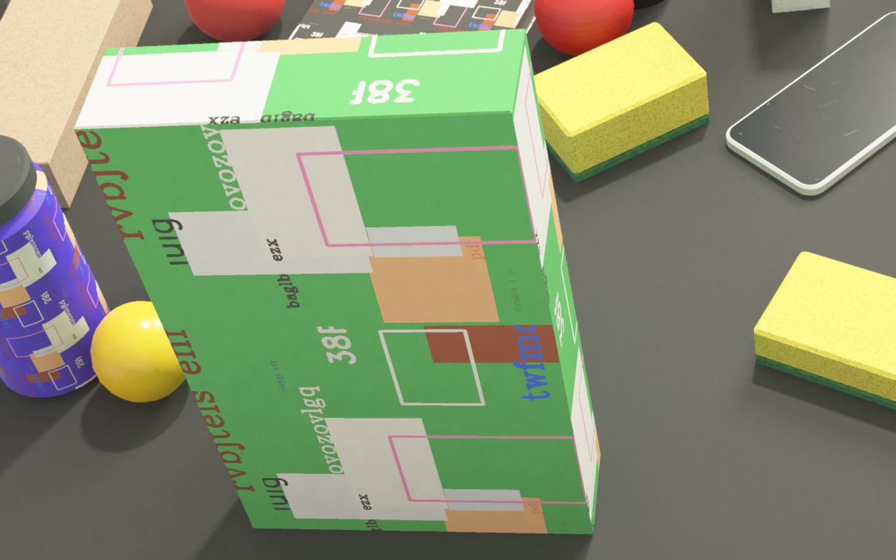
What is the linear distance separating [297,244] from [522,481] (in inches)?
7.33

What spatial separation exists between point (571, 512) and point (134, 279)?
0.338m

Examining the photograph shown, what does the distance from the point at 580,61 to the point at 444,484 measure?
1.047ft

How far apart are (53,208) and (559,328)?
312 millimetres

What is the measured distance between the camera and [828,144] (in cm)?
100.2

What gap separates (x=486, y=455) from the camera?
81.7 centimetres

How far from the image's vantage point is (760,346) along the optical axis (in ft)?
2.949

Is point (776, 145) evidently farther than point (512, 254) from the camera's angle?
Yes

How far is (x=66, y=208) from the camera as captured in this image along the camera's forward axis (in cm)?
109.1

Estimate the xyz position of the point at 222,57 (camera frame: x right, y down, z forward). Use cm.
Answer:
(-9.3, -9.1, 70.0)

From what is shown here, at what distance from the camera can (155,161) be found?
0.694 m

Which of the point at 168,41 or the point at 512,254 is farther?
the point at 168,41

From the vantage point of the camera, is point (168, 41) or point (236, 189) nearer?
point (236, 189)

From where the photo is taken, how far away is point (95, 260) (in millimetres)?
1054

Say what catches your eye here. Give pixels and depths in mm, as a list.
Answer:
- box [358,274]: 730 mm
- ball [135,354]: 928 mm

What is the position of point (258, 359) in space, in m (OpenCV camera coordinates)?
(-0.087, 0.037, 0.785)

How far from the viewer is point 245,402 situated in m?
0.812

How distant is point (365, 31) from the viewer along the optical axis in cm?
113.2
